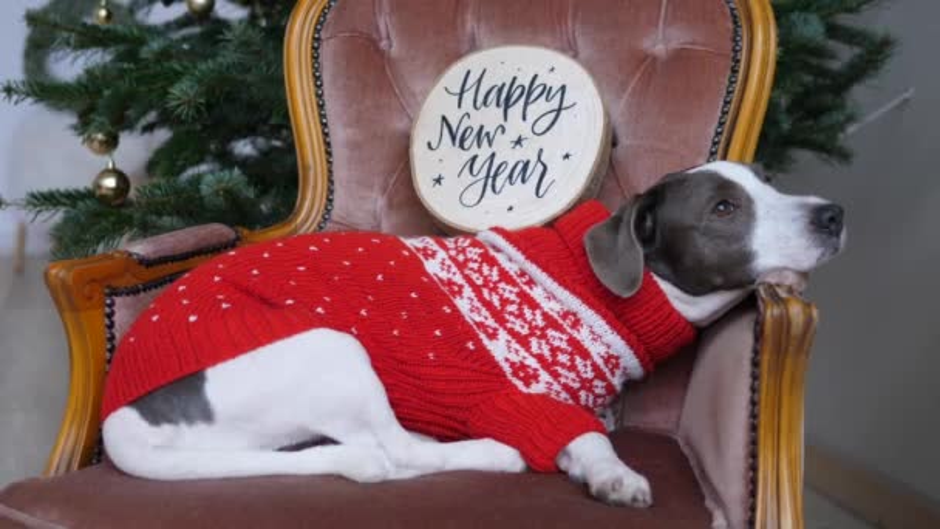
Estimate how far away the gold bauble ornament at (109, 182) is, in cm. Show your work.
Edge pixels: (123, 171), (100, 200)
Real size ≈ 7.0 cm
Size in pixels = √((123 − 100)² + (200 − 171)²) = 37 px
Focal length ≈ 900 px
Depth = focal length × real size ÷ size in pixels = 900 × 7.0 ÷ 37 = 170.3 cm
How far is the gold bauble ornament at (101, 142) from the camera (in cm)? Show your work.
Edge pixels: (84, 143), (119, 143)
Real size ≈ 6.7 cm
Size in pixels = 119 − 84 = 35 px
Depth = focal length × real size ÷ size in pixels = 900 × 6.7 ÷ 35 = 172.3 cm
